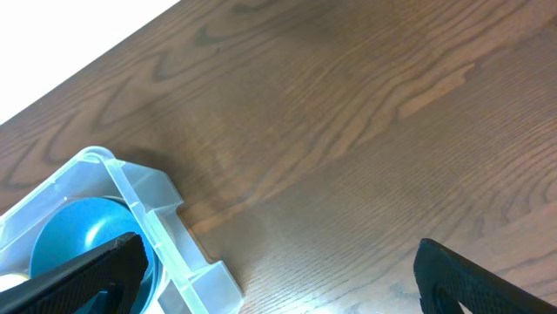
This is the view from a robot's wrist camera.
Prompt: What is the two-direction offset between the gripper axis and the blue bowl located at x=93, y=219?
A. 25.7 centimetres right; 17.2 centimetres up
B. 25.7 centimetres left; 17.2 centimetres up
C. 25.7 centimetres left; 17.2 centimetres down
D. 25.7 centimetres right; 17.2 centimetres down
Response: C

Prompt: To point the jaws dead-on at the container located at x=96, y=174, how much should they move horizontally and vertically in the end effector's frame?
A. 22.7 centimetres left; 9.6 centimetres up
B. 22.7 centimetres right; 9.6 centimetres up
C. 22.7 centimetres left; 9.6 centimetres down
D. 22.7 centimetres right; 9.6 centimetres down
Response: C

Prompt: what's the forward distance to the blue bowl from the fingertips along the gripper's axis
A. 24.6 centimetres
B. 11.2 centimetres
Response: A

